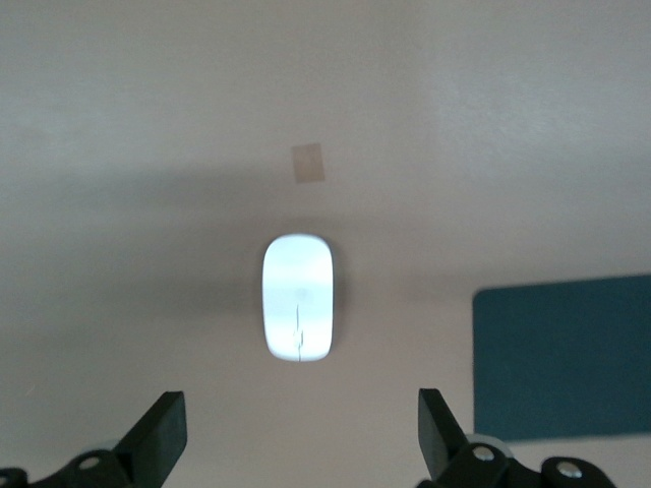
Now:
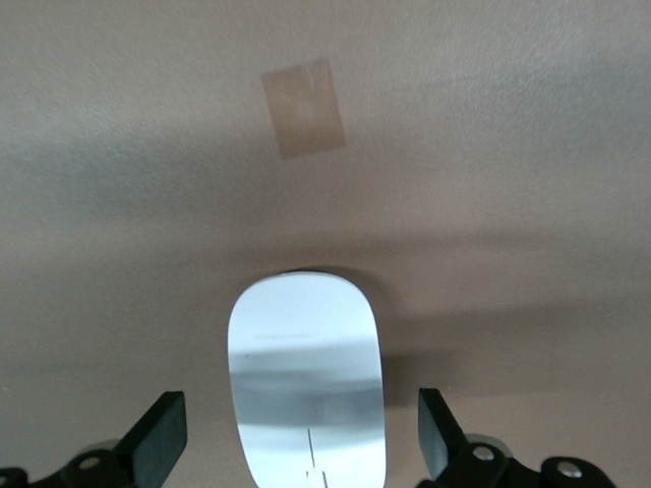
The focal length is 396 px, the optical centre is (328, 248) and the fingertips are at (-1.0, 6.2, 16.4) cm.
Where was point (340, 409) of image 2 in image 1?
[313, 298]
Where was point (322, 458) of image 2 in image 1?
[301, 327]
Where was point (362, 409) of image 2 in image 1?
[324, 301]
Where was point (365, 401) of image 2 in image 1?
[324, 298]
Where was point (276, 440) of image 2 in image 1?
[282, 310]
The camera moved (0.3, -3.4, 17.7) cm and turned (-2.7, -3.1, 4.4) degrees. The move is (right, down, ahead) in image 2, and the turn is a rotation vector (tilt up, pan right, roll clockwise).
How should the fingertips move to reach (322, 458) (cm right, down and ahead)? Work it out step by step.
In image 1: (301, 327)
Lens distortion: small
With the camera's turn undone = (301, 327) rotated by (2.7, 3.1, -4.4) degrees = (328, 309)
Shift in y = 309 − 458 = -149 px
Pixels from centre = 309 − 248 = 61 px
Depth = (focal length × move down − pixels from centre × move ahead) / shift = (396 × (-3.4) − 61 × 17.7) / (-149) = (-1346.4 − 1079.7) / (-149) = -2426.1 / (-149) = 16.3 cm
Right of the camera = (x − centre x) × depth / focal length = (322 − 328) × 16.3 / 396 = -0.2 cm
Down from the camera = (y − centre y) × depth / focal length = (458 − 248) × 16.3 / 396 = 8.6 cm
From the fingertips = (right, down, depth) − fingertips = (-0.2, 8.6, 16.3) − (-1.0, 6.2, 16.4) = (0.8, 2.4, -0.1) cm
Between the fingers? no
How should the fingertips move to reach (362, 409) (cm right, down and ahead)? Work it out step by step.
In image 1: (324, 301)
Lens distortion: small
With the camera's turn undone = (324, 301) rotated by (2.7, 3.1, -4.4) degrees = (349, 282)
Shift in y = 282 − 409 = -127 px
Pixels from centre = 282 − 248 = 34 px
Depth = (focal length × move down − pixels from centre × move ahead) / shift = (396 × (-3.4) − 34 × 17.7) / (-127) = (-1346.4 − 601.8) / (-127) = -1948.2 / (-127) = 15.3 cm
Right of the camera = (x − centre x) × depth / focal length = (362 − 328) × 15.3 / 396 = 1.3 cm
Down from the camera = (y − centre y) × depth / focal length = (409 − 248) × 15.3 / 396 = 6.2 cm
From the fingertips = (right, down, depth) − fingertips = (1.3, 6.2, 15.3) − (-1.0, 6.2, 16.4) = (2.3, 0.0, -1.1) cm
Between the fingers? maybe
